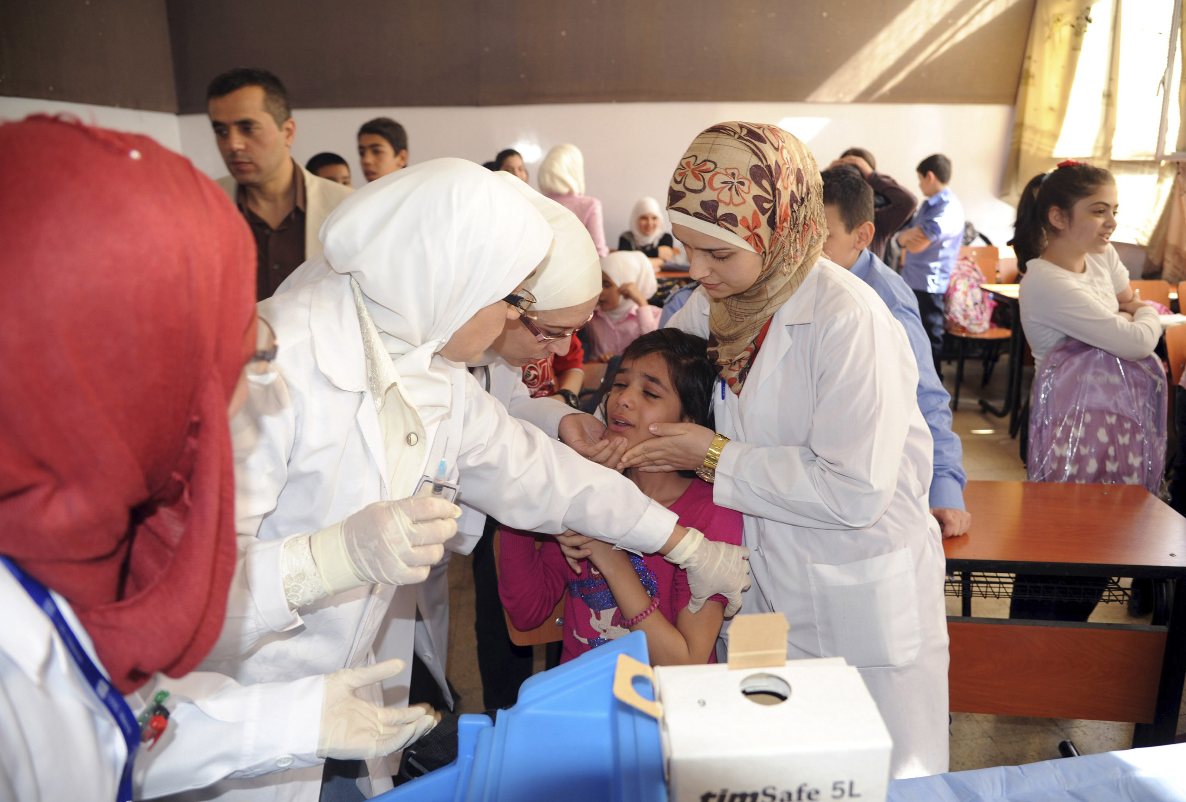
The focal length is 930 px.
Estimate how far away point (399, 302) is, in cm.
116.3
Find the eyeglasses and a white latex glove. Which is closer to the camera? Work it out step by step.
Eyeglasses: pixel (550, 336), depth ≈ 150.6 cm
White latex glove: pixel (386, 542), depth ≈ 101.9 cm
Depths: 101.9 < 150.6
Closer: white latex glove
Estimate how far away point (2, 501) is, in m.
0.719
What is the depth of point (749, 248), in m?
1.363
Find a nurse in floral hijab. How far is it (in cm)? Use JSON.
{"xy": [812, 431], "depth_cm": 133.3}
